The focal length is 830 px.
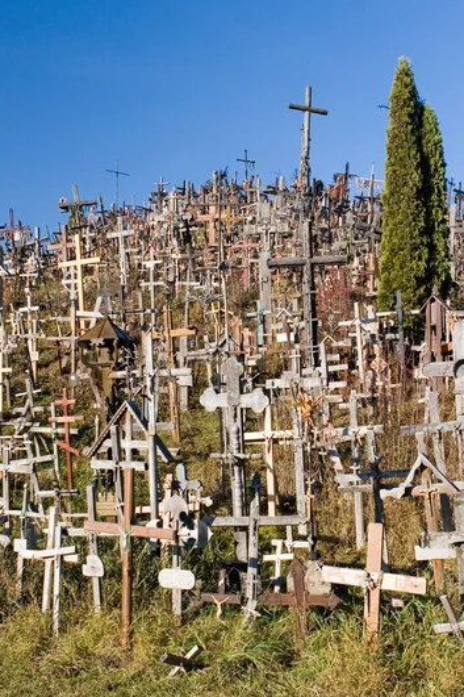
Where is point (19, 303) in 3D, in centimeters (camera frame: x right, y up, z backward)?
(-612, 130, -2380)

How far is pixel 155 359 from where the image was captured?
13.8 metres

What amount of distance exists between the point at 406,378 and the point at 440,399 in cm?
217

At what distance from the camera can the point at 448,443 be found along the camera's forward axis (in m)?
11.2

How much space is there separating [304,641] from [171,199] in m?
21.2

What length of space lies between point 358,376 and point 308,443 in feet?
17.3

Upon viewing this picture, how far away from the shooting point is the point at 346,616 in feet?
21.4

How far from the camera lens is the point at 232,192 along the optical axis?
29.7m

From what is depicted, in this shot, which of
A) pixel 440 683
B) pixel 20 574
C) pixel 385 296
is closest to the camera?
pixel 440 683

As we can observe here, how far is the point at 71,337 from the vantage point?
17.2 m

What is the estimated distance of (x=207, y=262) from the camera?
22005 millimetres

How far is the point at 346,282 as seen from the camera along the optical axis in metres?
20.5

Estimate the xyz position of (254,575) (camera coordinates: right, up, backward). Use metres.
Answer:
(0.19, -1.95, -7.07)

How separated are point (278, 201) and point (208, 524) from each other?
18858 mm

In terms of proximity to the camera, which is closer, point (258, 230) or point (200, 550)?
point (200, 550)

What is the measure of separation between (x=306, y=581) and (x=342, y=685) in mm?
1182

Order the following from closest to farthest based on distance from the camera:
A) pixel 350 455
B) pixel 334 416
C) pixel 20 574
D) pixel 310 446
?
pixel 20 574
pixel 310 446
pixel 350 455
pixel 334 416

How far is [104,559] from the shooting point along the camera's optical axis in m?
8.26

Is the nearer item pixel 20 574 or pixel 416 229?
pixel 20 574

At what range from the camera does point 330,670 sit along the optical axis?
581 cm

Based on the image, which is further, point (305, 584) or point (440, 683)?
point (305, 584)

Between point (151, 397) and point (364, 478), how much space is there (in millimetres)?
2116

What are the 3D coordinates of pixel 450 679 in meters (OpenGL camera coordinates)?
(1.50, -2.27, -5.62)
